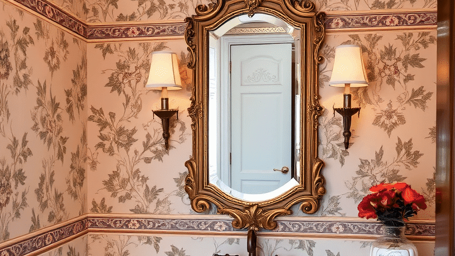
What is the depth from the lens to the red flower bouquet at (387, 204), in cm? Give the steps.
Opposite edges: (357, 205), (426, 205)
Physical size across the view ≈ 25.7 cm
Apparent size = 426 - 357 = 69 px
Focal length ≈ 530 px
Distance from the camera = focal length × physical size / apparent size = 530 × 25.7 / 69 = 197.4 cm
